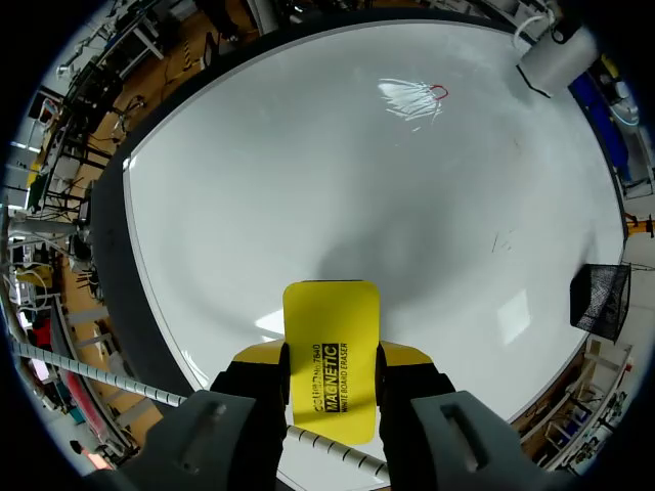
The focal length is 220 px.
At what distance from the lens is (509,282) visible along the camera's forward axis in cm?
15.4

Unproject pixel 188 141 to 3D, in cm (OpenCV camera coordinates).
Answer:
(-15.7, -11.9, 17.5)

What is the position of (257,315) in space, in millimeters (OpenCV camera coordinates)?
(-63, 54, 167)

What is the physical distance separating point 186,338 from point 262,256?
0.416 feet

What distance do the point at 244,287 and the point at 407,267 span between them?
0.134 m

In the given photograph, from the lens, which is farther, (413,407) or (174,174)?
(174,174)

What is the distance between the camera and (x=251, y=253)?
168 mm

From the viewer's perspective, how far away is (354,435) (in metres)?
0.084

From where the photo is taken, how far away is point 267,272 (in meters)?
0.167

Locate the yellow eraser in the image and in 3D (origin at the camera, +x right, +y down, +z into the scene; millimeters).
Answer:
(330, 353), at (-1, 48, 93)

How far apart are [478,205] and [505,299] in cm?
9.4

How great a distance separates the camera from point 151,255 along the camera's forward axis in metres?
0.176

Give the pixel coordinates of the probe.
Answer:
(552, 63)

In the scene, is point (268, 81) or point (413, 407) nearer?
point (413, 407)

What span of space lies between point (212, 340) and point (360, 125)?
23.8 centimetres

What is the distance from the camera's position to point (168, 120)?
0.179 metres

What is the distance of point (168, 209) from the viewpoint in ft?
0.573

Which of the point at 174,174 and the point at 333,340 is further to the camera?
the point at 174,174

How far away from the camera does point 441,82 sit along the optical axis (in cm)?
15.9
